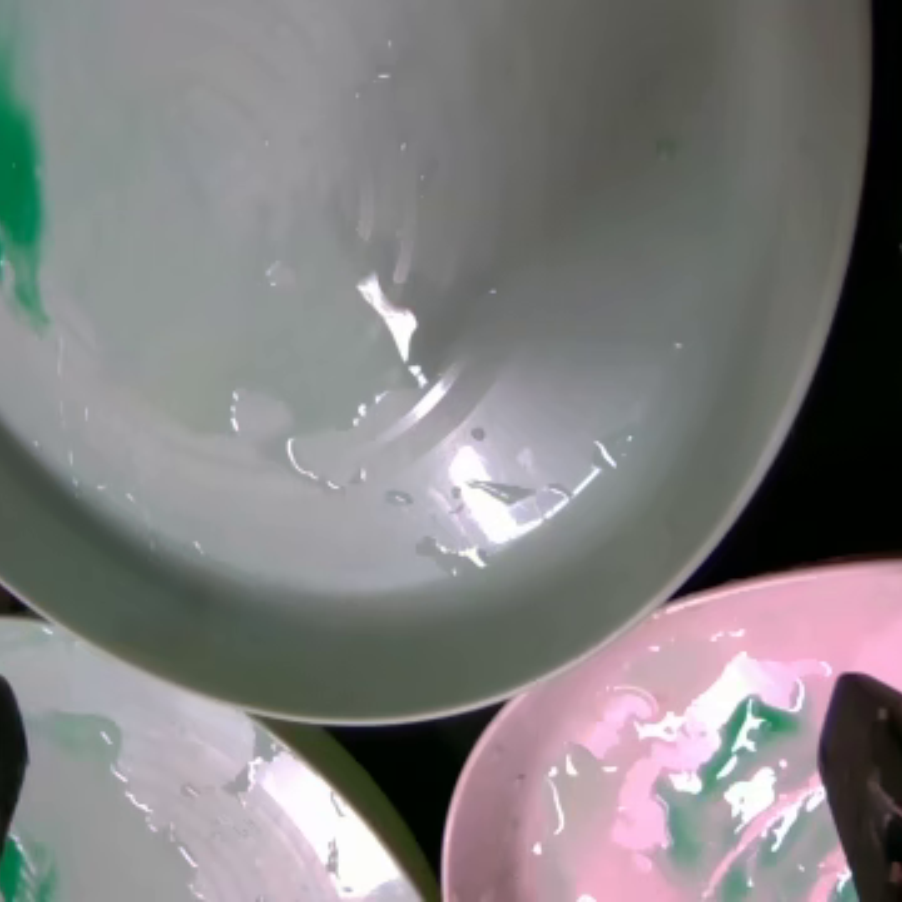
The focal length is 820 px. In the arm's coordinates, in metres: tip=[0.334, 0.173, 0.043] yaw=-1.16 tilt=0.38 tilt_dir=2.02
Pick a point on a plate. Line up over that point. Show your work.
Plate: at (306, 296)
Spot straight below the gripper: (514, 547)
Error right in the image ≈ -0.037 m
Error up in the image ≈ 0.038 m
Image right, in the arm's axes = (cos(yaw), sin(yaw)) = (cos(-1.16), sin(-1.16)) = (0.399, -0.917)
Image up, in the arm's axes = (-sin(yaw), cos(yaw)) = (0.917, 0.399)
Move = error right × image right + error up × image up = -0.037 × (0.399, -0.917) + 0.038 × (0.917, 0.399) = (0.020, 0.049) m
Target = tip + move = (0.334, 0.173) + (0.020, 0.049) = (0.354, 0.222) m
Distance to move = √(0.020² + 0.049²) = 0.053 m
Lined up before the move (within 0.02 m)? 0.053 ≥ 0.02, so no
